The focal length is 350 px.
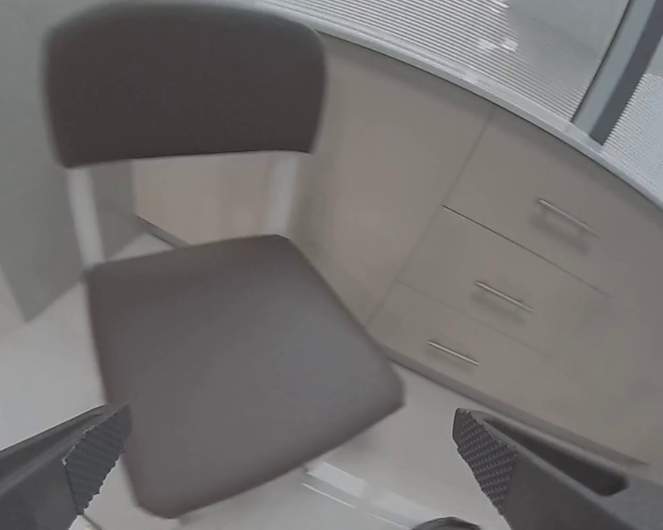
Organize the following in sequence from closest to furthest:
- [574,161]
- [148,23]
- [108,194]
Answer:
1. [148,23]
2. [574,161]
3. [108,194]

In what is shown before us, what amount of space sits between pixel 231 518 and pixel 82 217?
66.2 centimetres

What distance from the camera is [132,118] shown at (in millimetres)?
344

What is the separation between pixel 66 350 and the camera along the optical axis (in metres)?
0.718

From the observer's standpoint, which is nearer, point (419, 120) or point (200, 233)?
point (419, 120)

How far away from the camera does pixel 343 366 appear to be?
18.33 inches

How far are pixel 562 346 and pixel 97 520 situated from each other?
1121mm

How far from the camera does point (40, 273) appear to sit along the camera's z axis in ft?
2.261

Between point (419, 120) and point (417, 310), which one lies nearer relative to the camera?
point (419, 120)

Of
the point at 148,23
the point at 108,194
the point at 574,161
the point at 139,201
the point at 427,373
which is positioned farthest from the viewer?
the point at 427,373

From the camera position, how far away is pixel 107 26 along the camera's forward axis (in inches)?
10.46

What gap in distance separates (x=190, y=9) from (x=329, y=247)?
60.3 cm

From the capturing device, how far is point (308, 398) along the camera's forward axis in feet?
1.356

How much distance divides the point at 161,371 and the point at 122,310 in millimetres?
108

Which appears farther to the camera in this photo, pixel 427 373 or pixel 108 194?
pixel 427 373

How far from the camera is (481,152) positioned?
602 mm

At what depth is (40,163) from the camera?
22.26 inches

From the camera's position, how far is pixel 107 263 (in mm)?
457

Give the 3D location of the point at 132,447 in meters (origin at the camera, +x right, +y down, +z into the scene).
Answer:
(-0.204, 0.198, 0.303)

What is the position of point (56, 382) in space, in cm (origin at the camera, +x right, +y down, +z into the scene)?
(-65.4, 30.1, 65.6)

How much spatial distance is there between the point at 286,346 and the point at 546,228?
554 mm

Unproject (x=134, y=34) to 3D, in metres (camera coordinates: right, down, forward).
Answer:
(-0.209, -0.253, 0.288)

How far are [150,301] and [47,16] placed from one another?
581 mm
